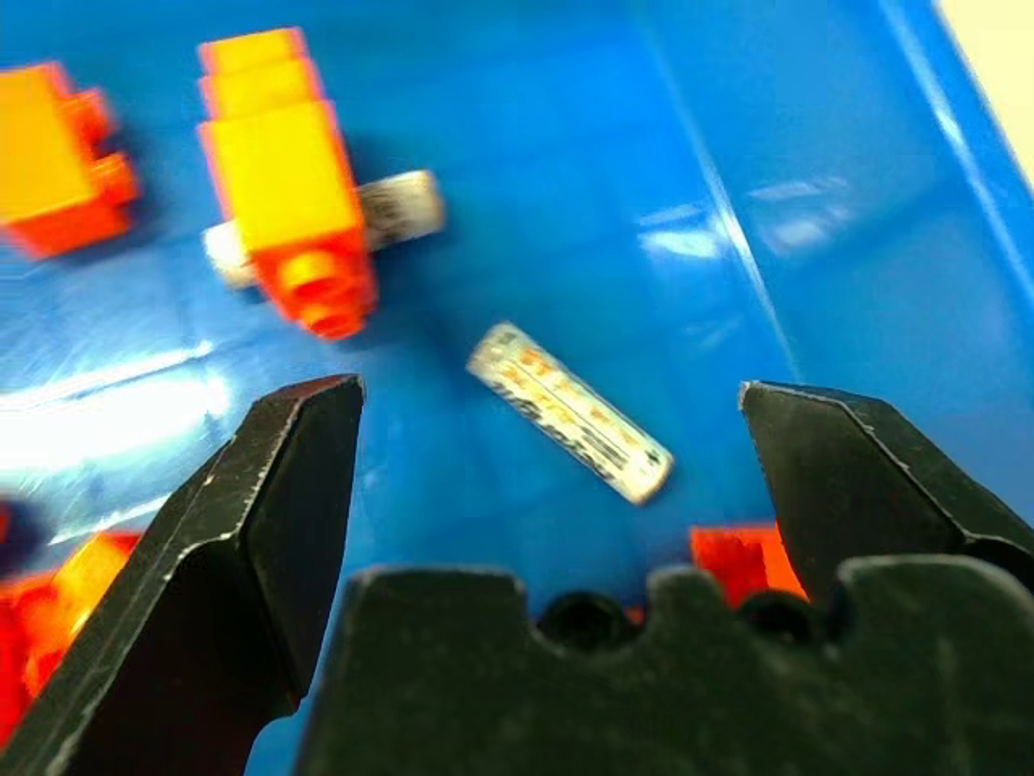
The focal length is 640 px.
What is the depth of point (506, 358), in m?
0.136
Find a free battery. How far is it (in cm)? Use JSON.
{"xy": [567, 411], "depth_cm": 13.4}
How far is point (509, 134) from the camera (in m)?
0.158
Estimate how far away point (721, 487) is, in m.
0.146
